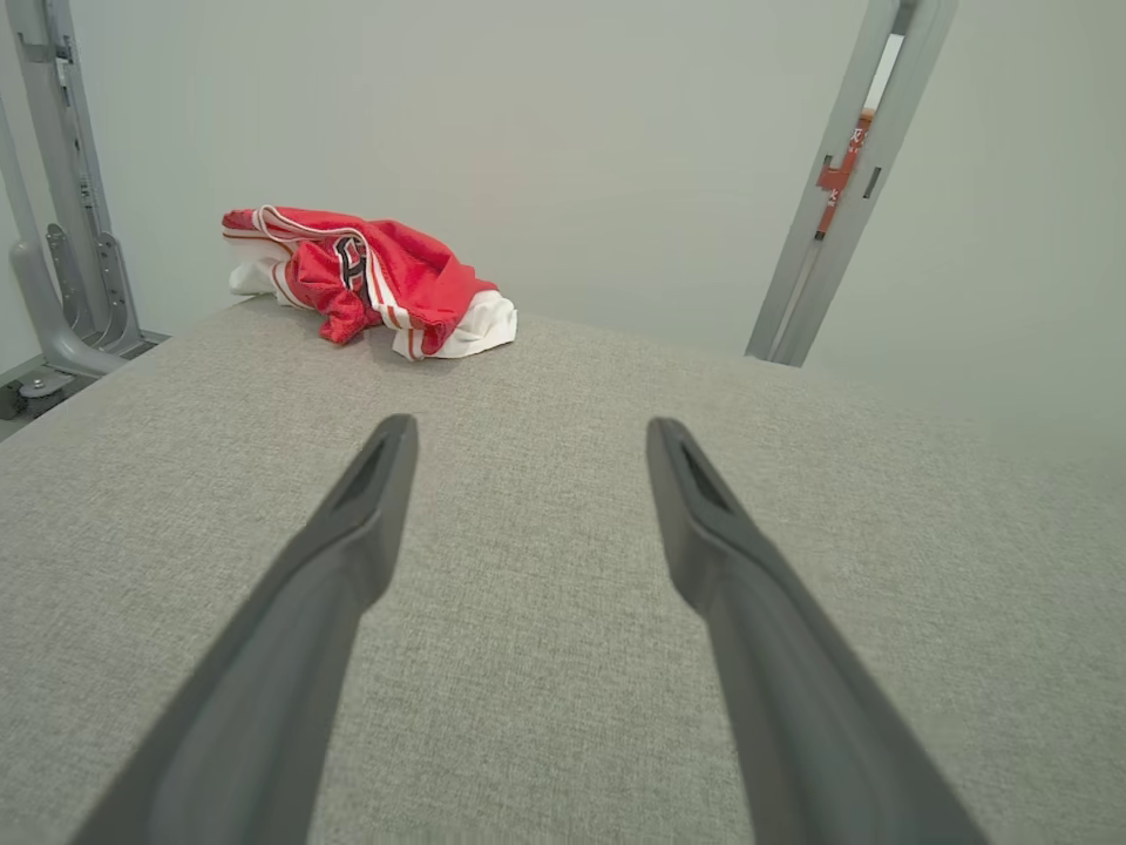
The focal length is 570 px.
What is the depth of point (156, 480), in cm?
27.3
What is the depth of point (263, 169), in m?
0.784
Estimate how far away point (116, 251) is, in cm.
89.4
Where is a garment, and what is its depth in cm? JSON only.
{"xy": [353, 268], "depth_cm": 40.1}
